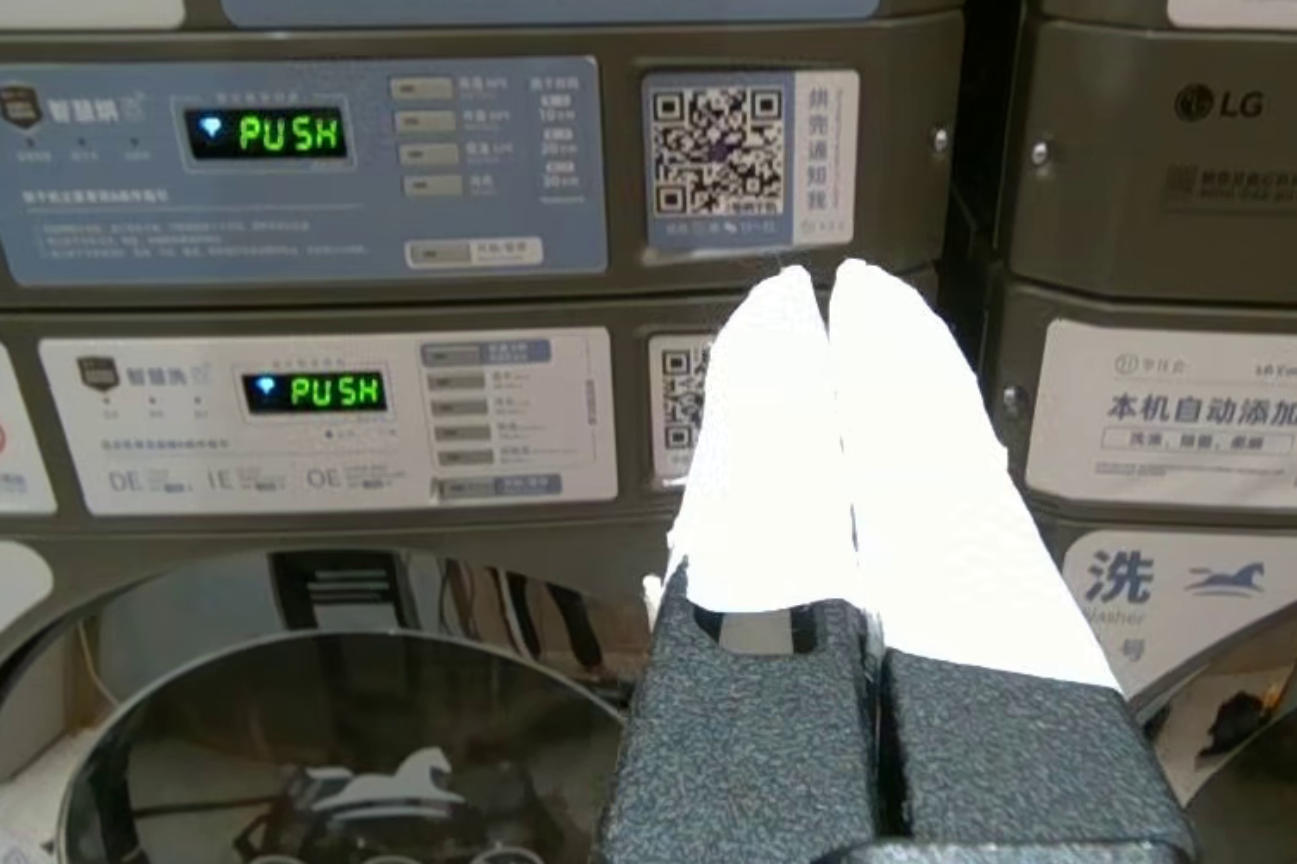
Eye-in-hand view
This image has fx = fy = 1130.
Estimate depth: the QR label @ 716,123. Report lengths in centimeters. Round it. Roughly 53 centimeters.
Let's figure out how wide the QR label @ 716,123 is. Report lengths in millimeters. Roughly 64 millimeters.
